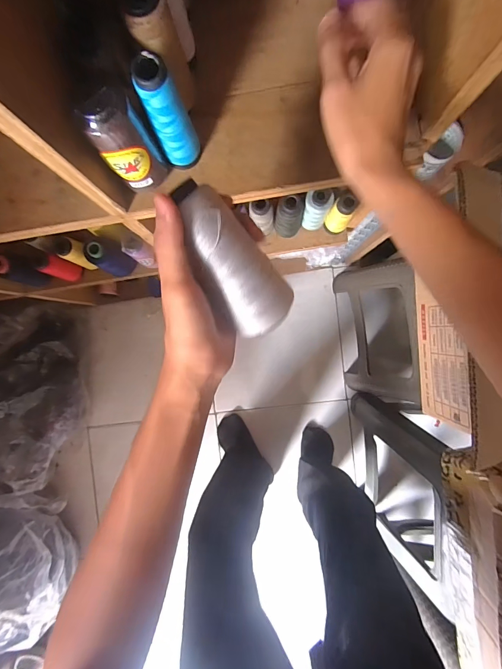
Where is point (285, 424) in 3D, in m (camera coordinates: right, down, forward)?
(0.106, 0.274, 1.027)

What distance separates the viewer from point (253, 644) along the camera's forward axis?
46.8 centimetres

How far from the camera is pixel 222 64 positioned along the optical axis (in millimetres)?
354

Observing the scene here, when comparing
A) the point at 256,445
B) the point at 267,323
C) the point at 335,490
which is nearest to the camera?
the point at 267,323

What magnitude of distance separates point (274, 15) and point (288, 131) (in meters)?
0.12

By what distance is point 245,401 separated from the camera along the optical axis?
3.336 feet

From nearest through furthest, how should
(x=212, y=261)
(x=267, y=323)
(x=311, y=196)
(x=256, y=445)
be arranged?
(x=212, y=261) < (x=267, y=323) < (x=311, y=196) < (x=256, y=445)

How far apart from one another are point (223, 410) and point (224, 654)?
1.949 ft

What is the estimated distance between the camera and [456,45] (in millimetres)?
278

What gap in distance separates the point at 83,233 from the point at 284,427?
0.76 metres

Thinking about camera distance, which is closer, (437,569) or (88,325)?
(437,569)

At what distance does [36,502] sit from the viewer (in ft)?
2.94

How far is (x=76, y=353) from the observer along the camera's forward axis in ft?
3.04

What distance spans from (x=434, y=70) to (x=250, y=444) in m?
0.92

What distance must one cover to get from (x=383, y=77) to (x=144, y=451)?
30.6 centimetres

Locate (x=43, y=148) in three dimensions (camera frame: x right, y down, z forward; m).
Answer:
(-0.141, -0.127, 0.229)

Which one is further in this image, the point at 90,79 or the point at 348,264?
the point at 348,264

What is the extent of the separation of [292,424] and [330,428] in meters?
0.12

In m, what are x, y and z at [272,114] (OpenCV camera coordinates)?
(0.022, -0.230, 0.351)

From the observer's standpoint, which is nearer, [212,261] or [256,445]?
[212,261]

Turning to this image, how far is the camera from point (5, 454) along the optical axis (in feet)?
2.86

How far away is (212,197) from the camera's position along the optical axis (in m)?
0.21

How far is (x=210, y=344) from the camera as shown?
0.23m
